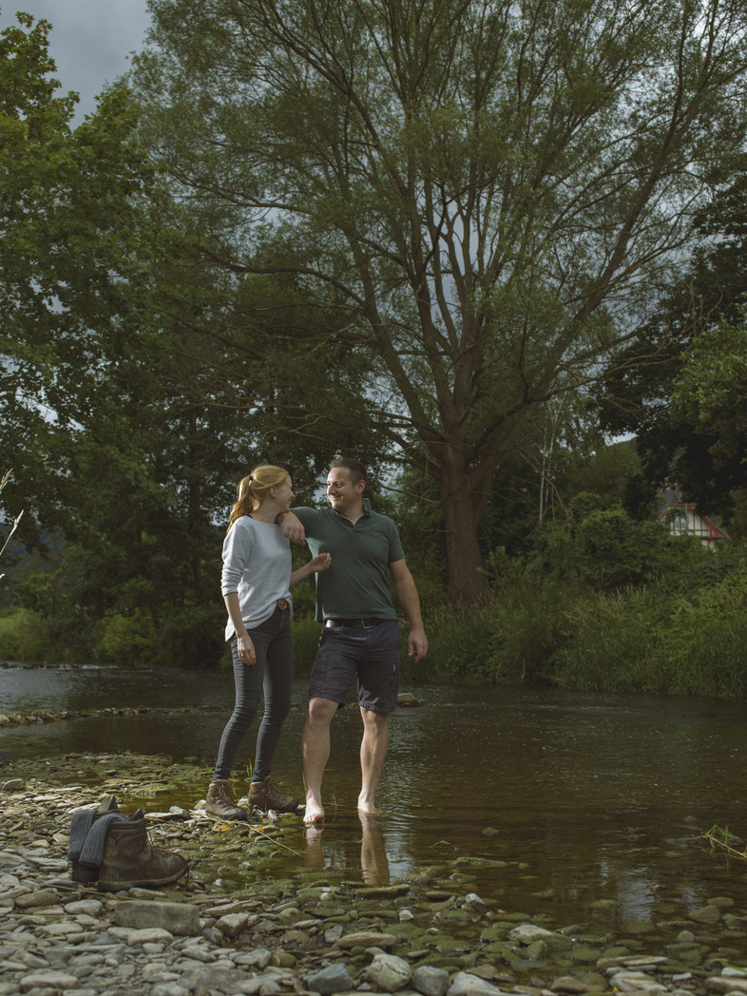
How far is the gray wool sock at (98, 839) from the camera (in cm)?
334.8
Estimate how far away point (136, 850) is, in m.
3.346
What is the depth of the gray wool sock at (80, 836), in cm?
345.1
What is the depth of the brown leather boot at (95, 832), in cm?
337.3
